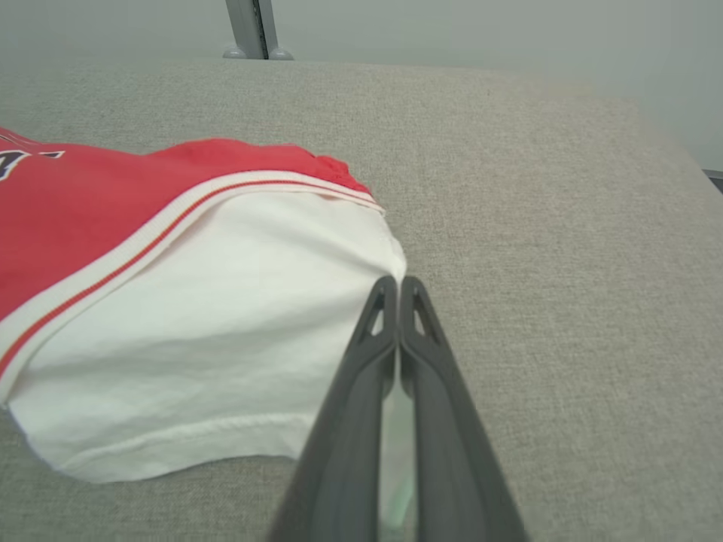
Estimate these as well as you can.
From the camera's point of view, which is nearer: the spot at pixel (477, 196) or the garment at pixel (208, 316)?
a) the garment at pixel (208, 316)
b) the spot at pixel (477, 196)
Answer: a) the garment at pixel (208, 316)
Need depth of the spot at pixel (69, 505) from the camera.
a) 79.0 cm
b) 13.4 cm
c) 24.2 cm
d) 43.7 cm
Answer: b) 13.4 cm
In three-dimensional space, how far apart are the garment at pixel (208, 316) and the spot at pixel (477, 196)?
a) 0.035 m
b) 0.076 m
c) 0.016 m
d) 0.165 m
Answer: d) 0.165 m
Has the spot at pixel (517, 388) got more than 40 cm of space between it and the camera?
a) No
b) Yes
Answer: a) No
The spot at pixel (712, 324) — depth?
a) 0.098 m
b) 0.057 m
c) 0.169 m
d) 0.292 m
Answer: c) 0.169 m
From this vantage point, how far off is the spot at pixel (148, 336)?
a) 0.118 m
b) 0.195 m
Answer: a) 0.118 m
